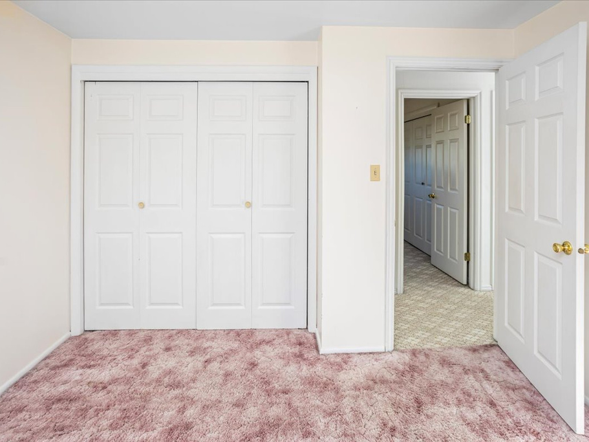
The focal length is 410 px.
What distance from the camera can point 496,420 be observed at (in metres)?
1.97

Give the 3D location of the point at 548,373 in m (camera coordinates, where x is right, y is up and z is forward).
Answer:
(1.32, -0.79, 2.09)

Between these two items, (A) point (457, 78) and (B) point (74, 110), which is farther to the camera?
(A) point (457, 78)

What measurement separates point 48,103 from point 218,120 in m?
1.12

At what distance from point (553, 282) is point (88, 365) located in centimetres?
274

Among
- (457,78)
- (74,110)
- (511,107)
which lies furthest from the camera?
(457,78)

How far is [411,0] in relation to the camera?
2.29 metres

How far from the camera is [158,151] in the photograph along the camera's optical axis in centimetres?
308

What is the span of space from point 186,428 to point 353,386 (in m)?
0.93

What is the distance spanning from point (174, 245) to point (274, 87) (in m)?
1.42

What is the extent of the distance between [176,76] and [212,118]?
388 millimetres

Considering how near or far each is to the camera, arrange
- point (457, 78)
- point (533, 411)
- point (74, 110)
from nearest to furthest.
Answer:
point (533, 411)
point (74, 110)
point (457, 78)

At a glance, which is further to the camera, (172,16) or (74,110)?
(74,110)

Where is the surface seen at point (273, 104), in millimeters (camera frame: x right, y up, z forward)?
(-161, 882, 3074)

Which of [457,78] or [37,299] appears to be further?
[457,78]

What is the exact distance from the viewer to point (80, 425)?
1953 mm

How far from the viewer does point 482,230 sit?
13.5 ft

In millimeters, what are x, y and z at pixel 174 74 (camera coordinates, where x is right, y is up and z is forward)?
(-885, 1080, 2992)

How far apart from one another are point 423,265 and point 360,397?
3415 mm

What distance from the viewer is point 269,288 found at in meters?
3.16

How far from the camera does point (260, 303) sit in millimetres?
3165

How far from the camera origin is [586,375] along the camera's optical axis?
2135 mm

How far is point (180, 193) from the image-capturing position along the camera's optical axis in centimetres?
311
